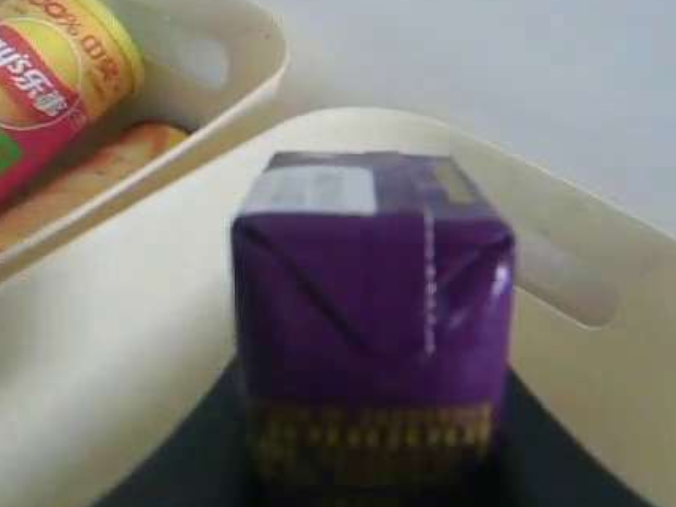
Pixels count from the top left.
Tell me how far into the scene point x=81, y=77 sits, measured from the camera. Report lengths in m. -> approximately 0.352 m
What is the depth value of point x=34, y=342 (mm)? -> approximately 205 mm
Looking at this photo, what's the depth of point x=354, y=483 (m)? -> approximately 0.081 m
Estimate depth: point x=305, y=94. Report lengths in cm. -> approximately 35.4 cm
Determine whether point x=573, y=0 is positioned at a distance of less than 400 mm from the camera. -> yes
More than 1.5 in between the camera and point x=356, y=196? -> yes
